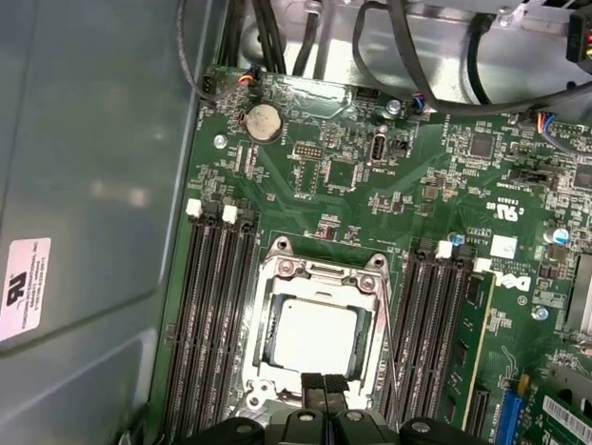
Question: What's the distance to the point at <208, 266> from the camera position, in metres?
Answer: 0.218 metres, roughly.

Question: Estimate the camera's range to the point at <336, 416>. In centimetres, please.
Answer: 10.7 centimetres, roughly.

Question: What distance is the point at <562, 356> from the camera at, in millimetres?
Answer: Roughly 208 millimetres.

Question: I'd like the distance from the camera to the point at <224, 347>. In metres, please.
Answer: Somewhere near 0.217 metres.

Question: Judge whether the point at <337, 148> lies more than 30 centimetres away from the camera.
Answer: No

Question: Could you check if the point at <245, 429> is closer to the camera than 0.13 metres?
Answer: Yes

